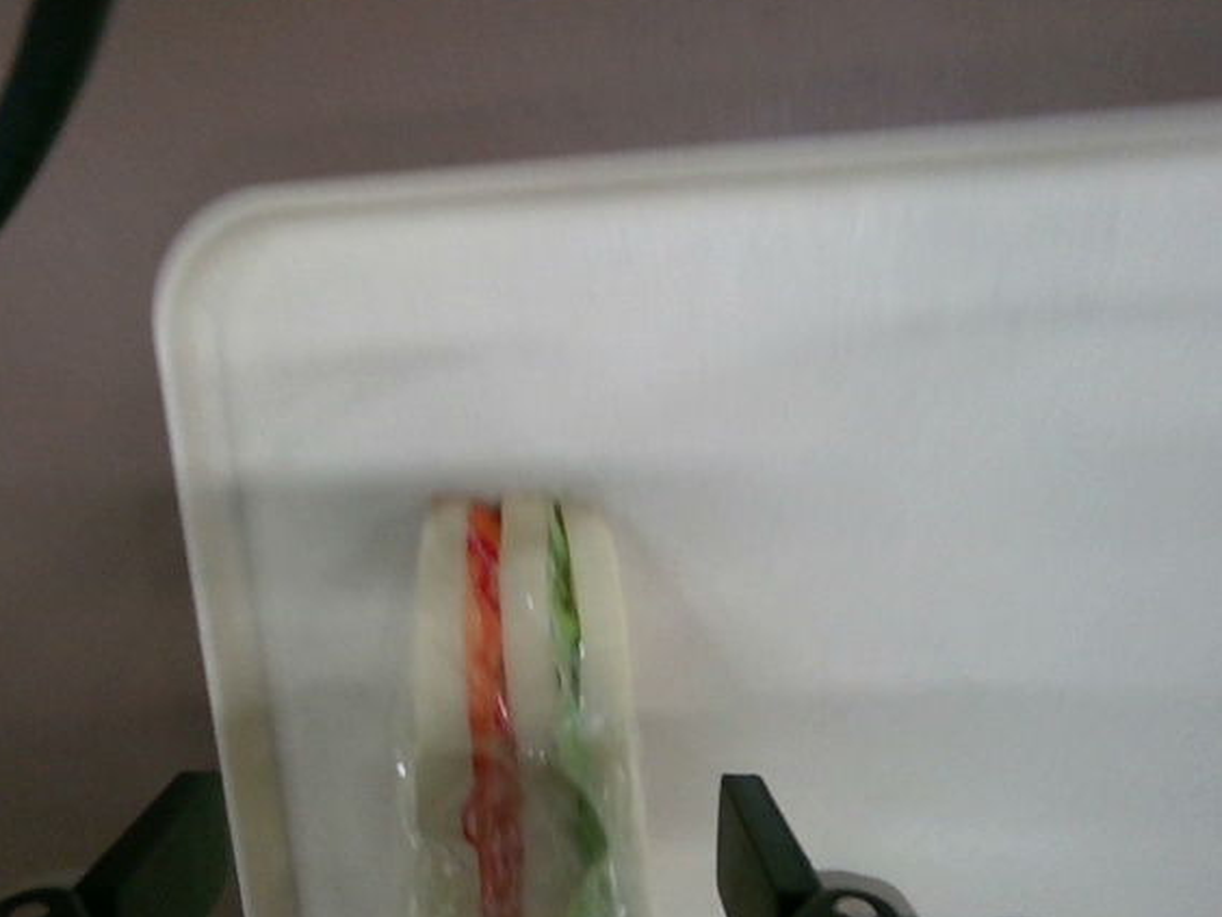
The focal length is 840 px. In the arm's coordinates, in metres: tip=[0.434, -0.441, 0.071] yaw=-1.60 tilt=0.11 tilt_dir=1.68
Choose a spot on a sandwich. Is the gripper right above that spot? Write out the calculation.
Sandwich: at (514, 788)
Spot straight below the gripper: (479, 782)
Gap right in the image: about 0.007 m
Gap up in the image: about -0.001 m
Image right, in the arm's axes = (cos(yaw), sin(yaw)) = (cos(-1.60), sin(-1.60)) = (-0.029, -1.000)
Image up, in the arm's axes = (-sin(yaw), cos(yaw)) = (1.000, -0.029)
Move = gap right * image right + gap up * image up = 0.007 * (-0.029, -1.000) + (-0.001) * (1.000, -0.029) = (-0.001, -0.007) m
Goal = tip + move = (0.434, -0.441) + (-0.001, -0.007) = (0.433, -0.448) m
Distance to move = sqrt((-0.001)^2 + (-0.007)^2) = 0.007 m
Lined up (within 0.02 m)? 0.007 < 0.02, so yes
